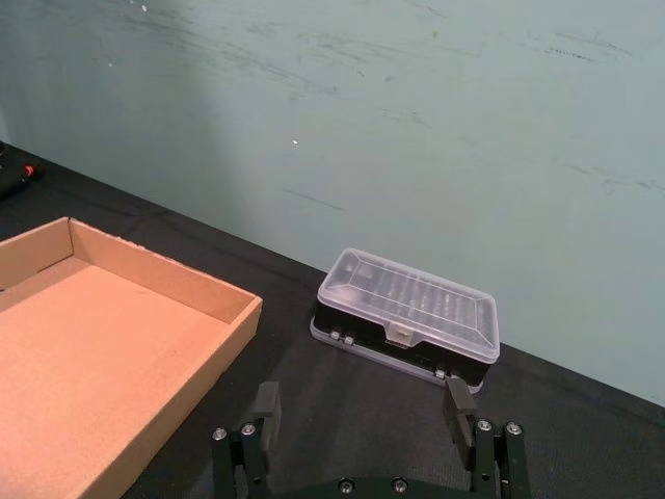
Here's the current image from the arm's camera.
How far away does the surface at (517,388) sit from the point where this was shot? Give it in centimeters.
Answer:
Approximately 36.1 cm.
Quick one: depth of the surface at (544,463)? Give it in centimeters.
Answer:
Approximately 30.0 cm.
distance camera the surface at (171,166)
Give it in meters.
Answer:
Approximately 0.817 m.
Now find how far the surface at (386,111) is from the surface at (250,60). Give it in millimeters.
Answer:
Approximately 240 mm.
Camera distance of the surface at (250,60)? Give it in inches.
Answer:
Approximately 26.1 in.
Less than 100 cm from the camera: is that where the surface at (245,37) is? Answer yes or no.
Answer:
Yes.
